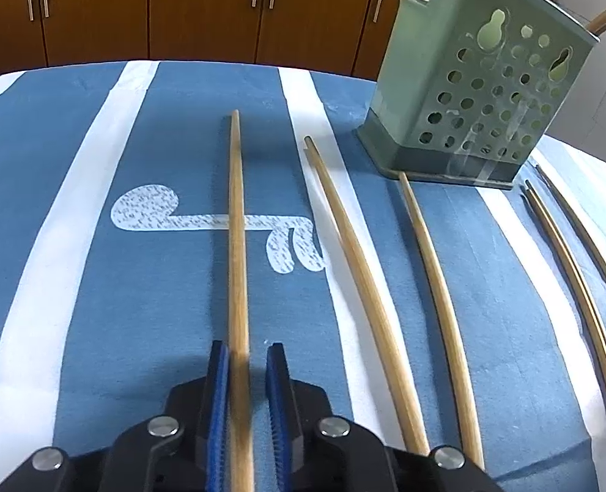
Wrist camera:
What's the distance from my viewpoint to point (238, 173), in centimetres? 19.5 cm
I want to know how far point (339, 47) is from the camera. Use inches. 49.7 in
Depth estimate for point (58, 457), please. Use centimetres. 5.5 cm
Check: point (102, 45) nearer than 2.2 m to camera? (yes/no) yes
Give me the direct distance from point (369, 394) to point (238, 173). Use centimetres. 12.8 cm
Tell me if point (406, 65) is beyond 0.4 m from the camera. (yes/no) no
